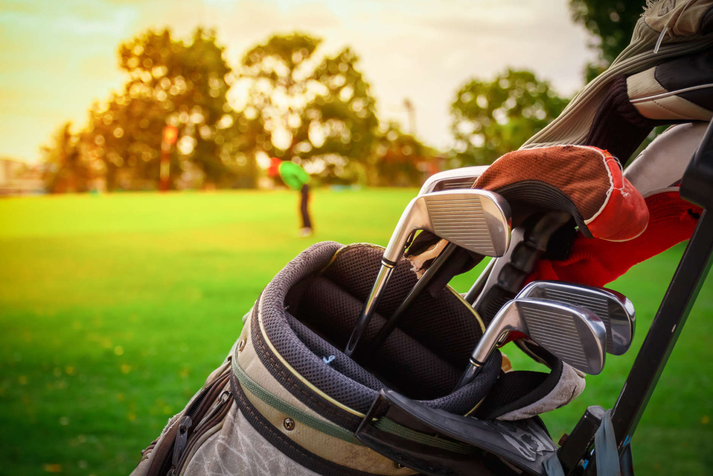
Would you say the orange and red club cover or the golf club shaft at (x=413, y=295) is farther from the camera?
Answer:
The golf club shaft
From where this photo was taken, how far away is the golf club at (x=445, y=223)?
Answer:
23.9 inches
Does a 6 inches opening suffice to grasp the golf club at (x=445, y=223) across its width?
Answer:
Yes
